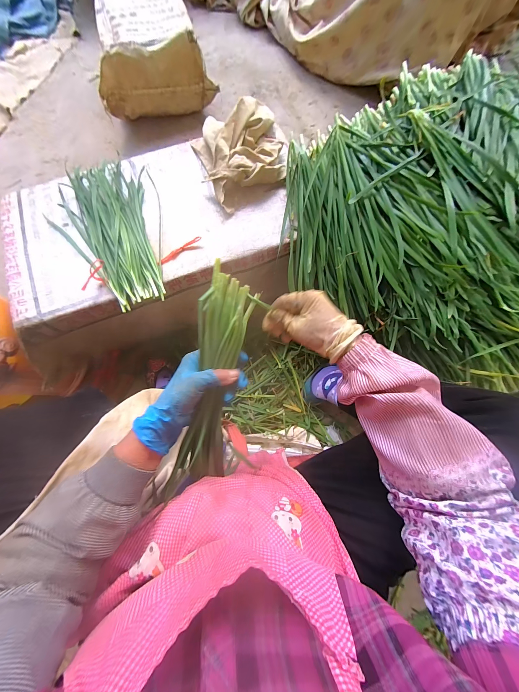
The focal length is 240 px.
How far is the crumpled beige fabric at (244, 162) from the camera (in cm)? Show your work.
Edge pixels: (238, 99), (284, 179)
Actual size ≈ 19.7 cm
Size in pixels = √((284 − 238)² + (179 − 99)²) = 92 px
Depth = focal length × actual size / size in pixels = 240 × 19.7 / 92 = 51.4 cm
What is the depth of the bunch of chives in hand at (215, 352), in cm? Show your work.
Edge pixels: (226, 274), (166, 502)
Actual size ≈ 31.3 cm
Size in pixels = √((226 − 166)² + (502 − 274)²) = 236 px
Depth = focal length × actual size / size in pixels = 240 × 31.3 / 236 = 31.8 cm
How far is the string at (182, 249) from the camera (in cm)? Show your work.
Edge pixels: (160, 262), (201, 239)
Actual size ≈ 9.6 cm
Size in pixels = √((201 − 160)² + (262 − 239)²) = 47 px
Depth = focal length × actual size / size in pixels = 240 × 9.6 / 47 = 49.0 cm
